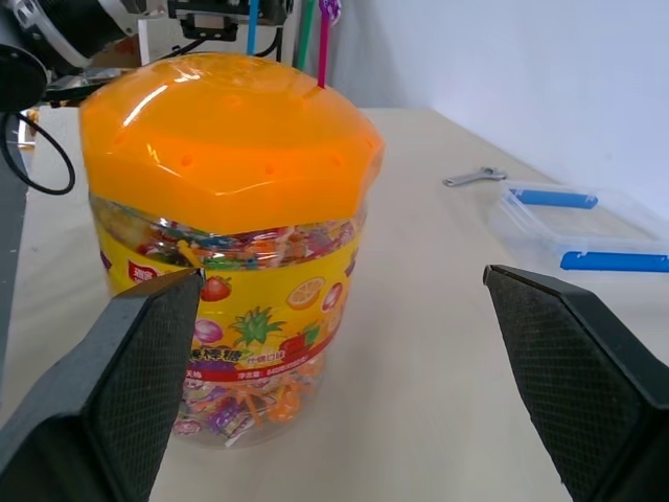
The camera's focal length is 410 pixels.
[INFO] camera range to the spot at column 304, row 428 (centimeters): 25.5
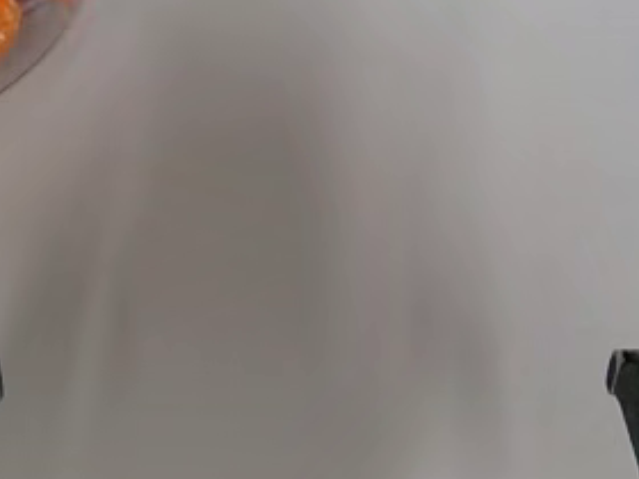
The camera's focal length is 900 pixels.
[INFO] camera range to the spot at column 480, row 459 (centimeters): 16.5
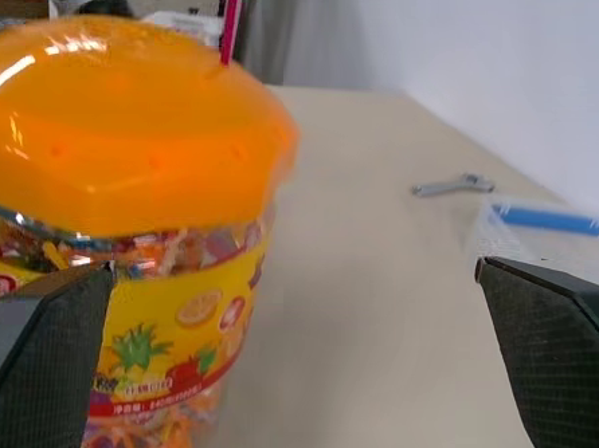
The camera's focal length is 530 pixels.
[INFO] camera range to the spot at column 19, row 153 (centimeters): 14.5
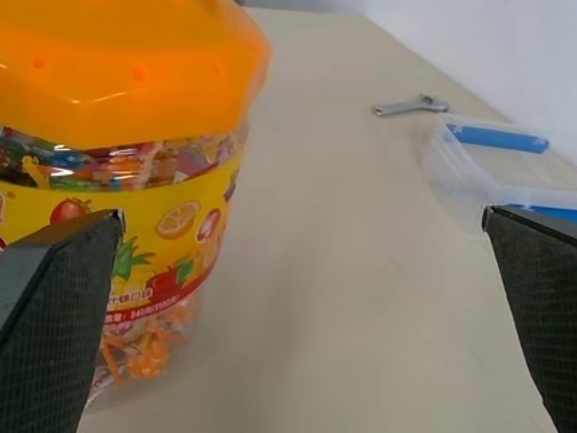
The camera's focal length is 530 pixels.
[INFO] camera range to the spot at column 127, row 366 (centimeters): 24.7
